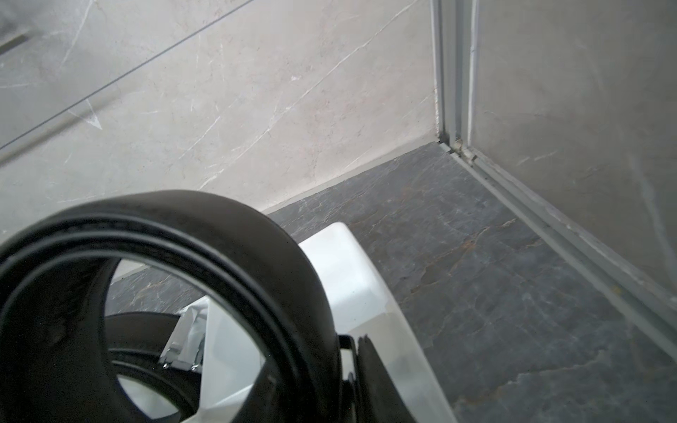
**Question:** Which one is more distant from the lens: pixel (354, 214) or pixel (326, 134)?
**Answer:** pixel (326, 134)

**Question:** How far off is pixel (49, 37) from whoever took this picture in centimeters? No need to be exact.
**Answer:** 26cm

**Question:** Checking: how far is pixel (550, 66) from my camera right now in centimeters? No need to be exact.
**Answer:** 22cm

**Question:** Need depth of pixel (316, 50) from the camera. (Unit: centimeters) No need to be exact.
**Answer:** 30cm

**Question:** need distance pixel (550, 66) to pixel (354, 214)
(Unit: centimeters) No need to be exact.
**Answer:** 23cm

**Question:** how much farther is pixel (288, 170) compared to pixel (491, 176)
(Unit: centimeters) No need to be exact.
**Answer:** 8cm

